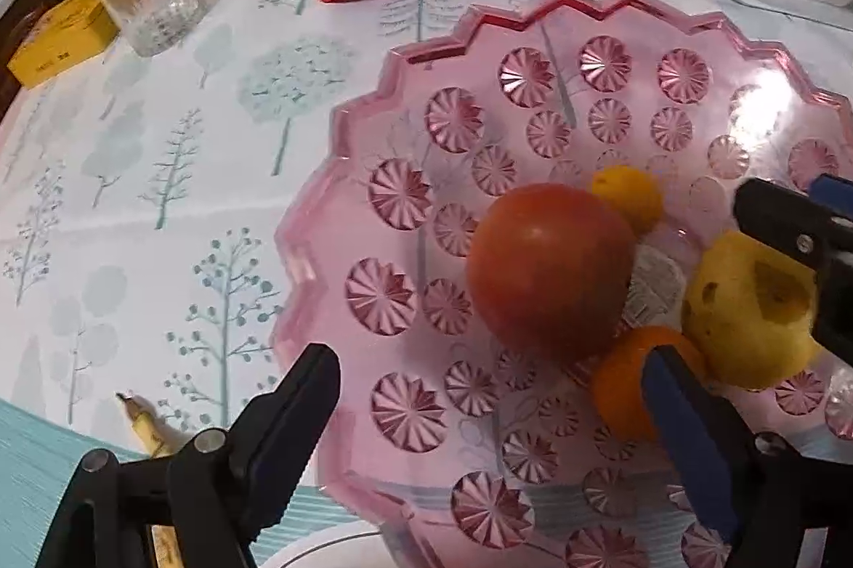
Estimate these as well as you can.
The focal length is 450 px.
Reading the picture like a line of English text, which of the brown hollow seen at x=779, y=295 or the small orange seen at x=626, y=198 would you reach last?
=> the brown hollow
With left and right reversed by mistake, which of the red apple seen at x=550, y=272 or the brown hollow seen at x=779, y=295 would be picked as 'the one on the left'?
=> the brown hollow
